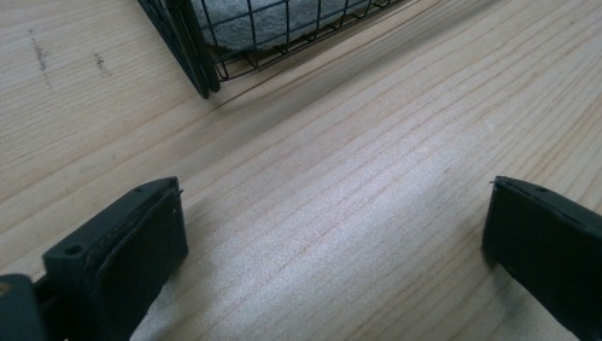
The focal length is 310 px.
For this image, is the camera closer to the spot at (477, 277) or not, when compared with the spot at (311, 94)? Yes or no? yes
Determine whether the spot at (425, 40) or the spot at (325, 297) is closer to the camera. the spot at (325, 297)
How long would a straight line from the spot at (425, 40) to the spot at (325, 297) be? Answer in inches. Roughly is fine. Say it as you would aloud. five inches
Work out whether the spot at (70, 26) or the spot at (429, 95) is the more distant one. the spot at (70, 26)
Looking at this photo, what's the depth of the spot at (446, 58)? Answer in inches. Roughly is fine. Say it as you would aloud. five inches
In three-dimensional space, how far apart are the spot at (477, 277) and the spot at (311, 94)? Answer in inches. Roughly is fine. Say it as you would aloud. three inches
How far is the spot at (429, 95) to the spot at (70, 26)? Answer in inches. Roughly is fine. Say it as you would aloud. seven inches
